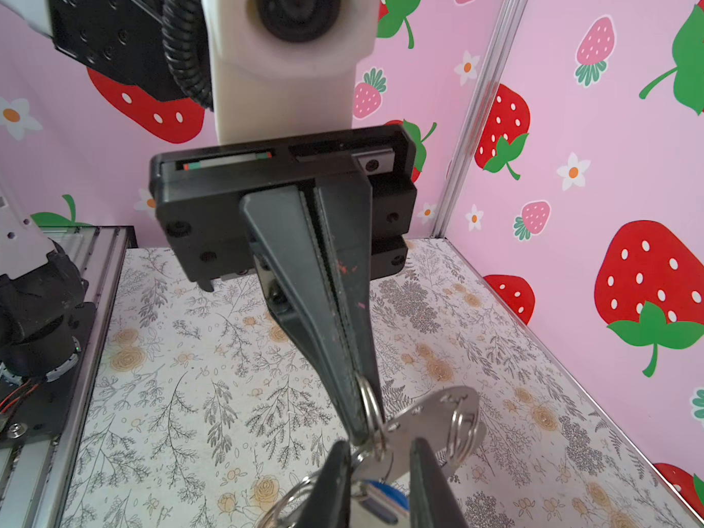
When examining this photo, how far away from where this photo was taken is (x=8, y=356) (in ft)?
1.34

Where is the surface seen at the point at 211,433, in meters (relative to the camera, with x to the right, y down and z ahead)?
(-0.167, 0.191, 0.427)

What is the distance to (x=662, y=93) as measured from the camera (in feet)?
1.55

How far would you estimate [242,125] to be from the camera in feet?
0.45

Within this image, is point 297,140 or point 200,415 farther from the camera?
point 200,415

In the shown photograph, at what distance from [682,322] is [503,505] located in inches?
14.18

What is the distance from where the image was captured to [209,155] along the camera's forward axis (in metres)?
0.13

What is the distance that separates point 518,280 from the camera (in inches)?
28.77

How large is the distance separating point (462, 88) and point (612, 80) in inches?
12.18

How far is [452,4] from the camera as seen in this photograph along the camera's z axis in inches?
26.39

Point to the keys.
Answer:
[381, 516]

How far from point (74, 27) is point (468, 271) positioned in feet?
2.53

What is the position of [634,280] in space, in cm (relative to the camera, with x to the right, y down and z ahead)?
(45.7, 2.5, 51.5)

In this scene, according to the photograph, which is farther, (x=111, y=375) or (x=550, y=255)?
(x=550, y=255)

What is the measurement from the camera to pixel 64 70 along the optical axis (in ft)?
1.85

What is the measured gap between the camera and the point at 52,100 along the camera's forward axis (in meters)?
0.58

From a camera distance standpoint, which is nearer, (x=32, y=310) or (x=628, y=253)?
(x=32, y=310)

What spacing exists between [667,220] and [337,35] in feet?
2.02
